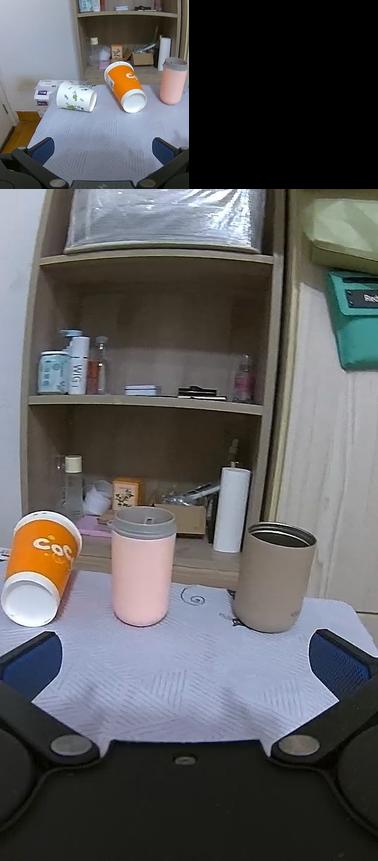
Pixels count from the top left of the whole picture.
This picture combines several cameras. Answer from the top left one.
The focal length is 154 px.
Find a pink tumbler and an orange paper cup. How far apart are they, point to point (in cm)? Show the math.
Pink tumbler: pixel (173, 80), depth ≈ 34.2 cm
Orange paper cup: pixel (125, 85), depth ≈ 35.3 cm
Difference in the image plane ≈ 11.9 cm
Depth difference = 35.3 - 34.2 = 1.1 cm
Straight-line distance = √(difference in the image plane² + depth difference²) = √(11.9² + 1.1²) = 12.0 cm
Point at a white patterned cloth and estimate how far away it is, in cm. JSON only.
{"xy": [110, 132], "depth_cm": 31.4}
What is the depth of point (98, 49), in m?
0.842
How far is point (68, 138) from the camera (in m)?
0.303
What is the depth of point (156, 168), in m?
0.231
